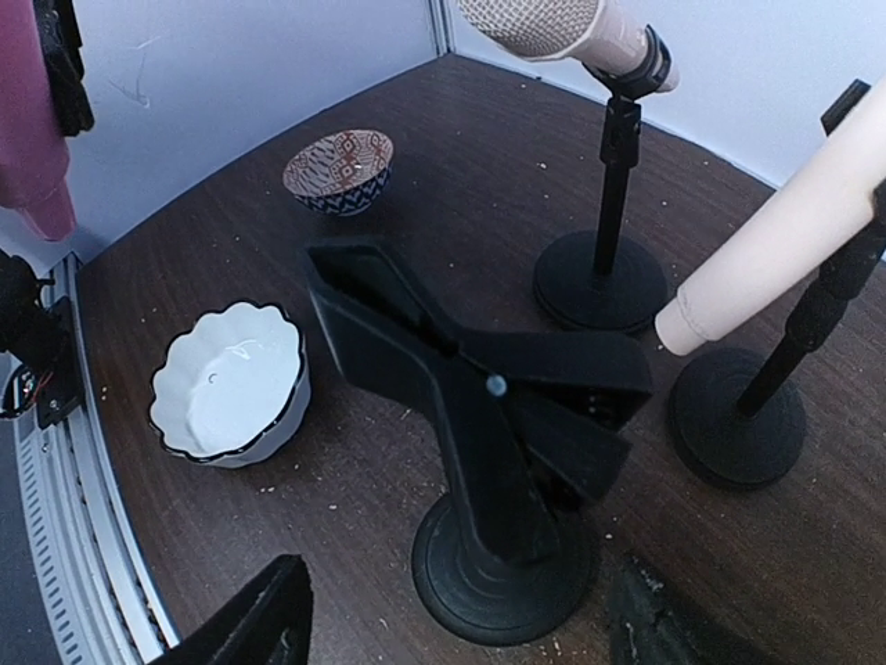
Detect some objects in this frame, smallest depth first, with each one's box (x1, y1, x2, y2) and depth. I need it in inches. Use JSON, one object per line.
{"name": "black plastic clamp holder", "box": [306, 240, 652, 646], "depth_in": 3.2}
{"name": "white cylindrical tube", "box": [655, 79, 886, 356], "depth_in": 4.8}
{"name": "white mesh microphone", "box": [458, 0, 678, 91], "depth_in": 5.5}
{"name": "black round stand", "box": [411, 495, 599, 647], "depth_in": 9.2}
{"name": "black round stand", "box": [669, 349, 806, 490], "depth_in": 10.5}
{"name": "white scalloped bowl", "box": [150, 302, 310, 468], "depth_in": 13.9}
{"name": "black round stand", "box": [533, 231, 667, 334], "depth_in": 14.3}
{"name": "patterned bowl", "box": [282, 129, 393, 216], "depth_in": 19.7}

